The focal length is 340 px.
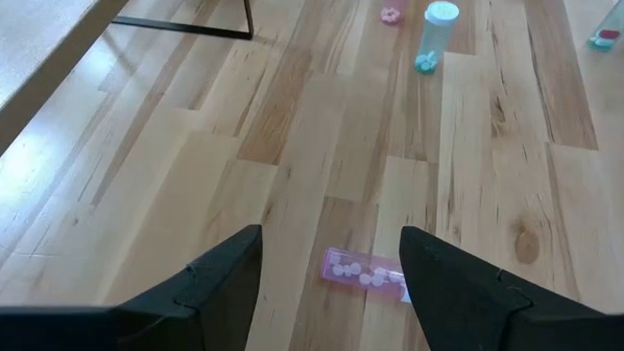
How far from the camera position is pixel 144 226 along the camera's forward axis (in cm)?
26.1

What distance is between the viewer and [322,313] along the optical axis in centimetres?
22.7

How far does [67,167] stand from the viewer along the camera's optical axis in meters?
0.291

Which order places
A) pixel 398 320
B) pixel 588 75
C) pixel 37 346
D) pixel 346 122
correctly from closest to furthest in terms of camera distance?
pixel 37 346 < pixel 398 320 < pixel 346 122 < pixel 588 75

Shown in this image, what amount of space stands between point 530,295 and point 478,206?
220mm

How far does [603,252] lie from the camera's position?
24.5 cm

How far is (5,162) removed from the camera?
0.964 feet

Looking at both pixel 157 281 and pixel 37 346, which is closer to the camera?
pixel 37 346

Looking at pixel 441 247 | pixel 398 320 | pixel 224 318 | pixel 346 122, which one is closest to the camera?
pixel 224 318

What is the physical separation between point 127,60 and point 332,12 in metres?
0.235

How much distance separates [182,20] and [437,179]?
0.336 meters

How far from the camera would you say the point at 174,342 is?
46 millimetres

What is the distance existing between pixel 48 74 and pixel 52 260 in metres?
0.169

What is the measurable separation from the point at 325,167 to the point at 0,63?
0.208 meters

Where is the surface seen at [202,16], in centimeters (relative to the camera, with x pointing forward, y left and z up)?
(39.8, 12.9, 18.7)

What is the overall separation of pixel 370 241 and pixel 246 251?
0.183m

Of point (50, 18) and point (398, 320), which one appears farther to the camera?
point (398, 320)

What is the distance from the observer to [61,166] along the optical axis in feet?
0.956

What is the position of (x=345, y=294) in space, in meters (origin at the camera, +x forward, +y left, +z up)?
(0.234, -0.024, -0.083)

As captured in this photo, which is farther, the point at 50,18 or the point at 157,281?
the point at 157,281

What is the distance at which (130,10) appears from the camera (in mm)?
406

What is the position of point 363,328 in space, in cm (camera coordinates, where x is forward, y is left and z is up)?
(22.2, -3.4, -10.2)

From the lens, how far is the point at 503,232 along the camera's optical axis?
25.4 cm
